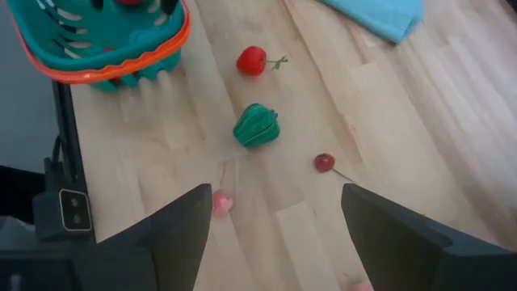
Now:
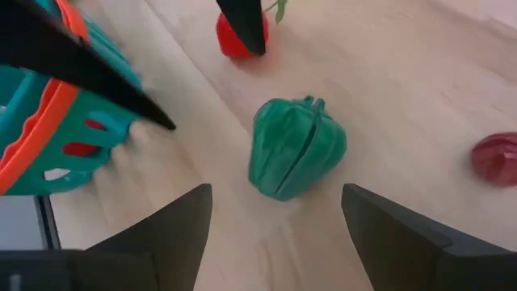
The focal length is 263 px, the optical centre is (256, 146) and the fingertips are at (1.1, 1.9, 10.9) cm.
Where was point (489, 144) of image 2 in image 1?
[320, 155]
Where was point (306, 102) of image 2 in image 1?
[271, 112]
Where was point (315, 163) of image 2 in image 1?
[263, 138]
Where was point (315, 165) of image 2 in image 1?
[263, 138]
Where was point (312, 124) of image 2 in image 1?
[271, 122]
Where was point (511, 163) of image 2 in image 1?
[324, 163]
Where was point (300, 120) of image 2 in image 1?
[268, 118]
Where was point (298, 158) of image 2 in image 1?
[259, 133]
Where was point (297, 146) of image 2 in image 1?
[261, 128]
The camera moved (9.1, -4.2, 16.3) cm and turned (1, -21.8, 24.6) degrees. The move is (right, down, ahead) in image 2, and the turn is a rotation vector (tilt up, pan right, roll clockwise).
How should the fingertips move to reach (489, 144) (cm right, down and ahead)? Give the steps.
Match in image 1: (320, 155)
Lens distortion: small
Corrected for the turn = (320, 155) rotated by (-1, 21.8, -24.6) degrees = (438, 105)
Disparity in x = 438 − 489 = -51 px
Pixels from centre = 438 − 256 = 182 px
Depth = (focal length × move right − pixels from centre × move ahead) / disparity = (263 × 9.1 − 182 × 16.3) / (-51) = (2393.3 − 2966.6) / (-51) = -573.3 / (-51) = 11.2 cm
Right of the camera = (x − centre x) × depth / focal length = (489 − 256) × 11.2 / 263 = 9.9 cm
Down from the camera = (y − centre y) × depth / focal length = (144 − 146) × 11.2 / 263 = -0.1 cm
From the fingertips = (right, down, depth) − fingertips = (9.9, -0.1, 11.2) − (1.1, 1.9, 10.9) = (8.8, -2.0, 0.3) cm
Would closing now pinch that exact spot? no
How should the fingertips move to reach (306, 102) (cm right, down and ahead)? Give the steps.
Match in image 1: (271, 112)
Lens distortion: small
Corrected for the turn = (271, 112) rotated by (-1, 21.8, -24.6) degrees = (359, 88)
Disparity in x = 359 − 306 = 53 px
Pixels from centre = 359 − 256 = 103 px
Depth = (focal length × move right − pixels from centre × move ahead) / disparity = (263 × 9.1 − 103 × 16.3) / 53 = (2393.3 − 1678.9) / 53 = 714.4 / 53 = 13.5 cm
Right of the camera = (x − centre x) × depth / focal length = (306 − 256) × 13.5 / 263 = 2.6 cm
Down from the camera = (y − centre y) × depth / focal length = (102 − 146) × 13.5 / 263 = -2.3 cm
From the fingertips = (right, down, depth) − fingertips = (2.6, -2.3, 13.5) − (1.1, 1.9, 10.9) = (1.5, -4.2, 2.6) cm
Would closing now pinch that exact spot? no
